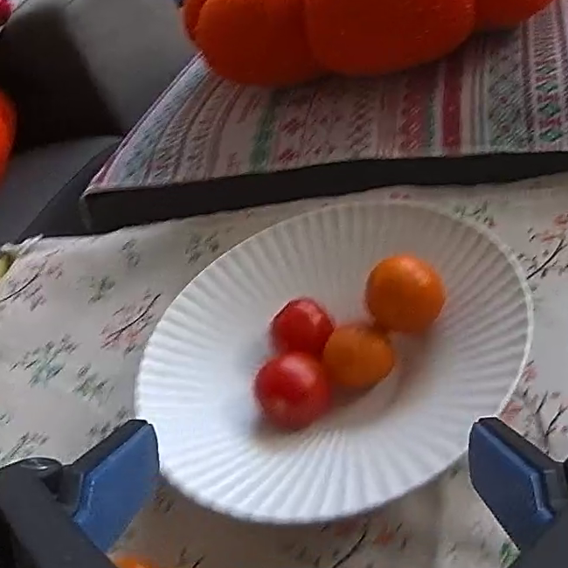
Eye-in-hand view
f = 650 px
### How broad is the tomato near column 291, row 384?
Around 3.7cm across.

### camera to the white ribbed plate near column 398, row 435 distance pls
Somewhere near 30.0cm.

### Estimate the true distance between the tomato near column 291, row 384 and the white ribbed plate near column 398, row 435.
About 6.1cm, straight-line.

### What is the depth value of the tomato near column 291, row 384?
That's 32.6cm.

